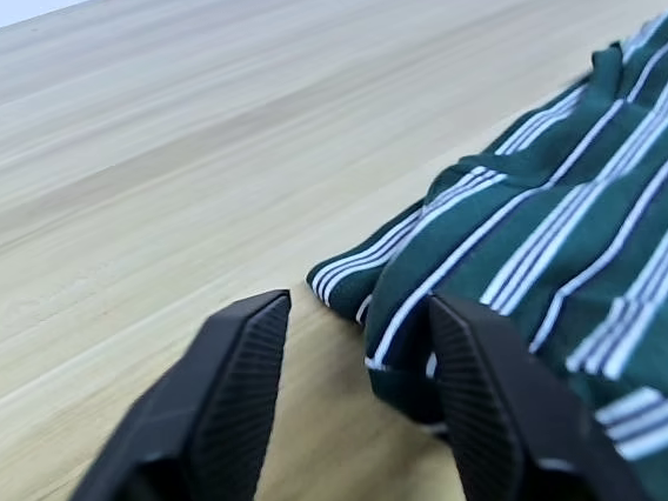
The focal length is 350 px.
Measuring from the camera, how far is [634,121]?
0.590 feet

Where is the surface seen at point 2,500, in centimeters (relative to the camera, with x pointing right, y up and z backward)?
(-10.2, -7.7, -10.7)

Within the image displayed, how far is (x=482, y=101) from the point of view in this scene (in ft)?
0.734

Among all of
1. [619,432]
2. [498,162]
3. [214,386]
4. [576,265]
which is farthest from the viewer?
[498,162]

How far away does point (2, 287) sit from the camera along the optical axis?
6.54 inches

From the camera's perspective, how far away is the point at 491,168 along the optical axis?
0.563ft

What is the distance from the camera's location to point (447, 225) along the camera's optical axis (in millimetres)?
134

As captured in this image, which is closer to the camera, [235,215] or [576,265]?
[576,265]

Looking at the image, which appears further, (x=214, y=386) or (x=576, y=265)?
(x=576, y=265)

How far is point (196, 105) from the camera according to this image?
259 mm

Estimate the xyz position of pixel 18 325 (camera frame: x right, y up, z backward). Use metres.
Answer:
(-0.132, -0.031, -0.152)

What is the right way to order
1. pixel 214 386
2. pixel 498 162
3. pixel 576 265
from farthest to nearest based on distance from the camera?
pixel 498 162 > pixel 576 265 > pixel 214 386

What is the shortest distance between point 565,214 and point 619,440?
0.081m

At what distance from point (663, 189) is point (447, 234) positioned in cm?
9.5

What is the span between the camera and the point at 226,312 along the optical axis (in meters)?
0.080

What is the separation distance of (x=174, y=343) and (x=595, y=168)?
19.7cm

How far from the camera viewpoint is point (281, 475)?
103mm

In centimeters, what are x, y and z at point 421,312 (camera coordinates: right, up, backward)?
(2.6, -1.9, -10.5)

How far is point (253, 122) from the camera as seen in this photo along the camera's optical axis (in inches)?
9.27

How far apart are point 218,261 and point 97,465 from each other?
0.119 metres

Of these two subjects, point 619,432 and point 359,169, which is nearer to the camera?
point 619,432

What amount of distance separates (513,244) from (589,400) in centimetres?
5.5

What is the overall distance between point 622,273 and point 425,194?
85mm
